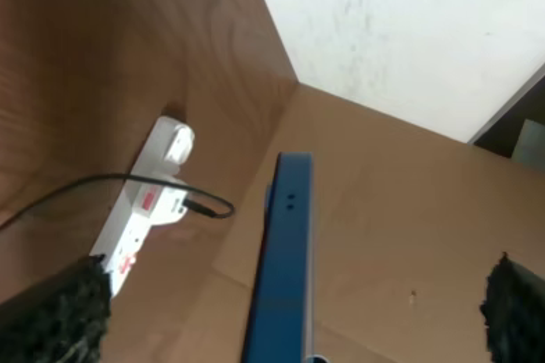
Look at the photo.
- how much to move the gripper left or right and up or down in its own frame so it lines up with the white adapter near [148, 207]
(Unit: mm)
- Left: 156 mm, down: 201 mm
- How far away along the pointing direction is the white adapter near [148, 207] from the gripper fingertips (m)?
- About 0.296 m
